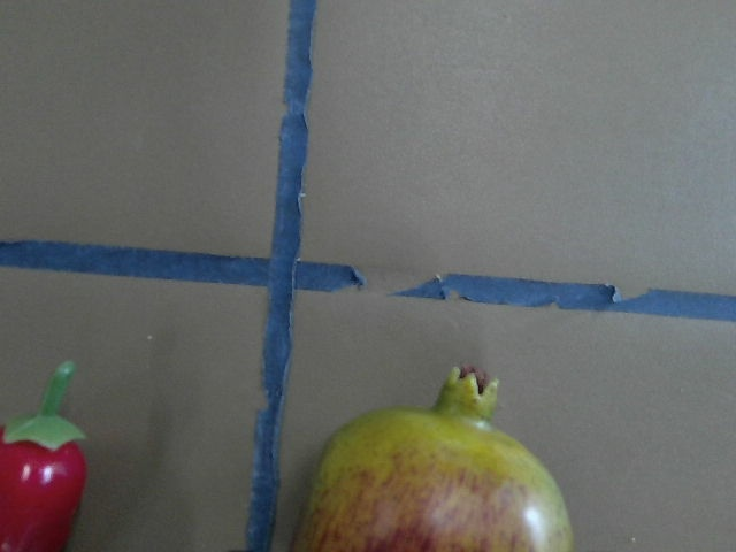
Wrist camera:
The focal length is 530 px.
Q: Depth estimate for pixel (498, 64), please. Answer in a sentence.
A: Looking through the camera, pixel (498, 64) is about 204 millimetres away.
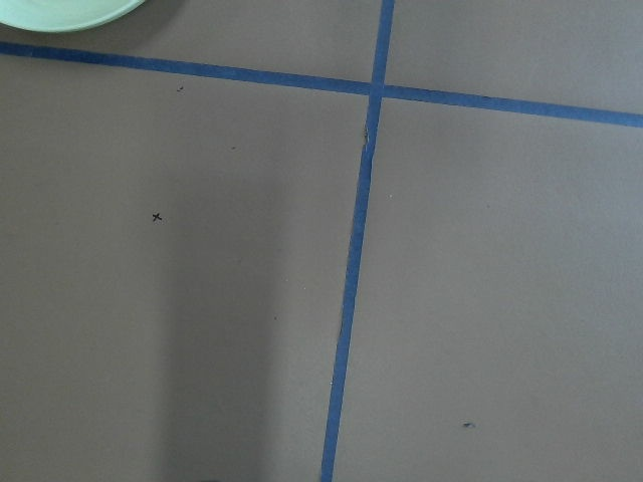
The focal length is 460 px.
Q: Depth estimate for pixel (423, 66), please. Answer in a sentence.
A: Looking through the camera, pixel (423, 66) is about 373 millimetres away.
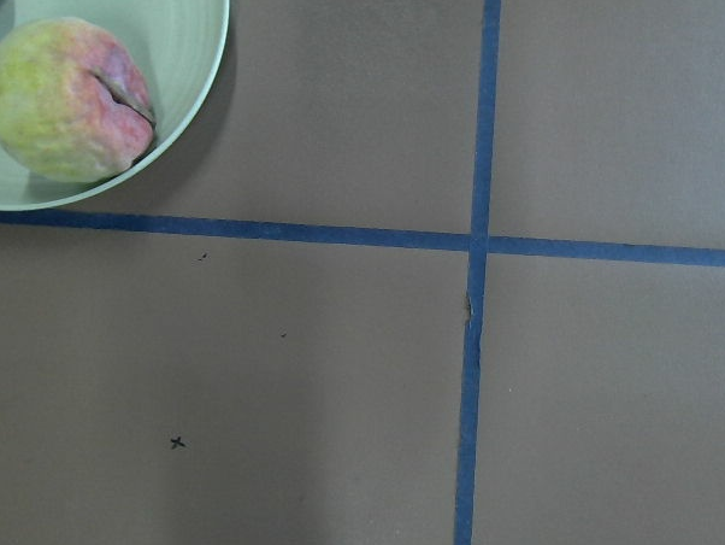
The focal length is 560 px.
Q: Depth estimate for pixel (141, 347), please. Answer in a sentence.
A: Looking through the camera, pixel (141, 347) is about 321 millimetres away.
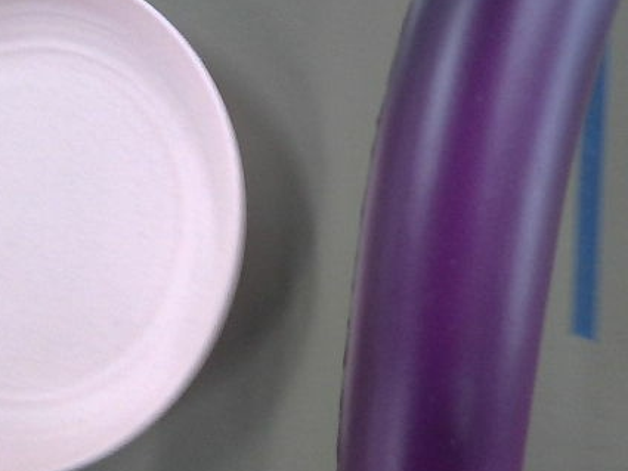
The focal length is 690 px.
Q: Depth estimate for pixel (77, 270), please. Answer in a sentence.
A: Looking through the camera, pixel (77, 270) is about 326 millimetres away.
